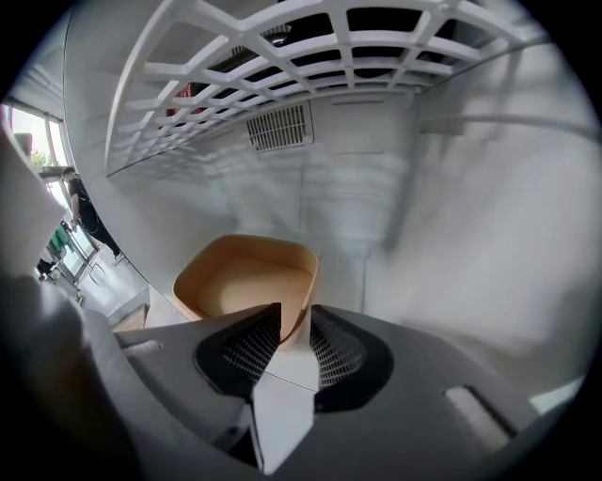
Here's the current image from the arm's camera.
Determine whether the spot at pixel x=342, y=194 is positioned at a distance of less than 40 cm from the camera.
yes
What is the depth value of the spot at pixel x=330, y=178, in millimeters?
181
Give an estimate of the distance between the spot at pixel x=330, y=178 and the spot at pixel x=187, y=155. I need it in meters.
0.265
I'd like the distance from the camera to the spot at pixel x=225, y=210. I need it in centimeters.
29.3
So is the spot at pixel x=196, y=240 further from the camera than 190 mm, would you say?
yes
